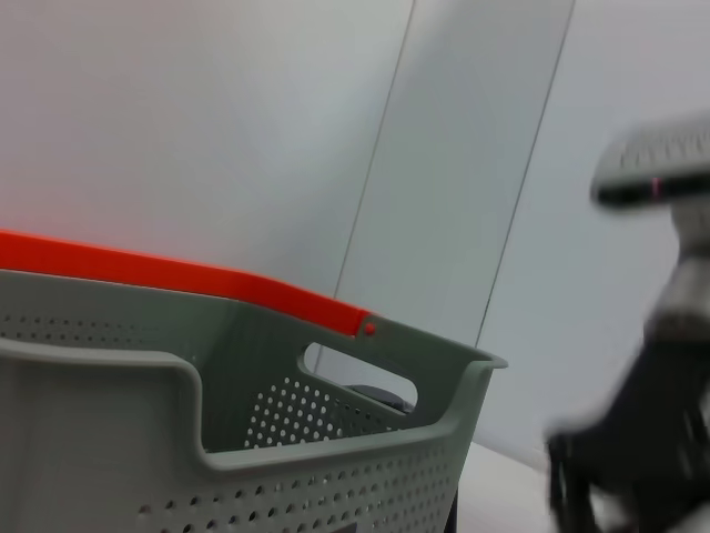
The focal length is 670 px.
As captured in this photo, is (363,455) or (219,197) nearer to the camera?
(363,455)

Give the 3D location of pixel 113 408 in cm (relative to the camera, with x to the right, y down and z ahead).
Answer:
(-6.9, 4.0, 20.0)

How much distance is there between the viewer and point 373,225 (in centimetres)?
72.7

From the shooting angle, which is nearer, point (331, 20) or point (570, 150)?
point (331, 20)

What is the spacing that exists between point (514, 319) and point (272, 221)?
497 millimetres

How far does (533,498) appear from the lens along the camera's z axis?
815 millimetres

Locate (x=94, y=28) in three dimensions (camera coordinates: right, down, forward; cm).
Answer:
(-16.2, -15.6, 43.8)

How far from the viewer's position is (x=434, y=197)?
804 mm

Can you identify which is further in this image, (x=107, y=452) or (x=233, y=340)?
(x=233, y=340)

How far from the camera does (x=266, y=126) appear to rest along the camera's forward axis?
57.2 centimetres

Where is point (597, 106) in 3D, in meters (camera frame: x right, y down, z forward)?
(0.337, -0.224, 0.921)

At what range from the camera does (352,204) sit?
0.689 m

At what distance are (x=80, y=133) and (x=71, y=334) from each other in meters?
0.134

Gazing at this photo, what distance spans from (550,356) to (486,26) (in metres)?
0.451

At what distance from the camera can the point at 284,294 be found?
555mm

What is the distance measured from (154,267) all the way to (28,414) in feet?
1.053

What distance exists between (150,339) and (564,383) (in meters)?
0.630

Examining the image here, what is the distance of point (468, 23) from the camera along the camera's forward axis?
761 mm

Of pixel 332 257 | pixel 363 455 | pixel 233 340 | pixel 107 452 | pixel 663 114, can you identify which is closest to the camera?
pixel 107 452

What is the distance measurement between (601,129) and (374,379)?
460mm

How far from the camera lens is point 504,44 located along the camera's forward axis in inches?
32.78

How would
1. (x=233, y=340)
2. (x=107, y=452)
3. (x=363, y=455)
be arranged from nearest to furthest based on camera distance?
(x=107, y=452) < (x=363, y=455) < (x=233, y=340)

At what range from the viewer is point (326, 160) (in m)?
0.642
